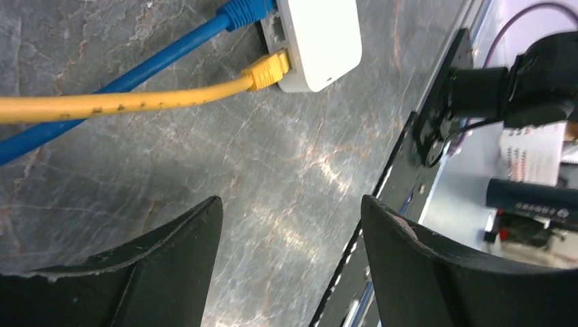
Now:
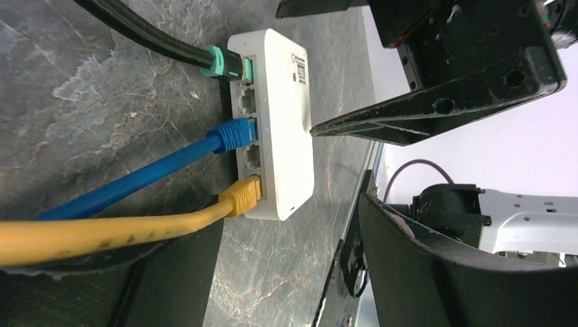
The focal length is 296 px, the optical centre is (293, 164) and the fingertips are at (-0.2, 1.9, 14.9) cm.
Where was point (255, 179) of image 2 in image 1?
[279, 52]
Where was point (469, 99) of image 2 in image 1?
out of view
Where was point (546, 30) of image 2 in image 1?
out of view
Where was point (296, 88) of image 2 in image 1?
out of view
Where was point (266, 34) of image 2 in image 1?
out of view
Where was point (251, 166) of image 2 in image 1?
[278, 40]
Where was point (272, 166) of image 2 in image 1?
[295, 37]
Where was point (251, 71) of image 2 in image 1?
out of view
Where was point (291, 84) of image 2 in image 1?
out of view
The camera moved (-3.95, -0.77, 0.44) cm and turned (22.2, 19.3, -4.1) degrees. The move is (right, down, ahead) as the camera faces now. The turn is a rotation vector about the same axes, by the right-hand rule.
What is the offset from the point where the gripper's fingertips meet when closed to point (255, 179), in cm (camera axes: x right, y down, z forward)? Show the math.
Match in image 1: (279, 52)
Lens distortion: small
With the camera's turn undone = (279, 52) rotated by (-22.2, -19.3, 4.1) degrees = (181, 165)
Parallax in x = 181 - 255 = -74 px
Pixels from centre = 181 - 293 = -112 px
Depth = (focal length * move right - pixels from centre * move ahead) / parallax = (296 * (-3.95) - (-112) * 0.44) / (-74) = (-1169.2 - (-49.28)) / (-74) = -1119.92 / (-74) = 15.1 cm
Right of the camera = (x - centre x) * depth / focal length = (255 - 293) * 15.1 / 296 = -1.9 cm
Down from the camera = (y - centre y) * depth / focal length = (179 - 164) * 15.1 / 296 = 0.8 cm
From the fingertips = (right, down, depth) - fingertips = (-1.9, 0.8, 15.1) - (-0.2, 1.9, 14.9) = (-1.7, -1.1, 0.2) cm
If I closed now, would that point be between the fingertips? maybe
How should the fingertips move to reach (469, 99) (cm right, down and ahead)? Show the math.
Match in image 1: out of view, so can't triangulate
Depth by eye ~ 15.1 cm
Right of the camera = (x - centre x) * depth / focal length = (469 - 293) * 15.1 / 296 = 9.0 cm
Down from the camera = (y - centre y) * depth / focal length = (99 - 164) * 15.1 / 296 = -3.3 cm
From the fingertips = (right, down, depth) - fingertips = (9.0, -3.3, 15.1) - (-0.2, 1.9, 14.9) = (9.2, -5.2, 0.2) cm
If I closed now, would that point be between the fingertips? no
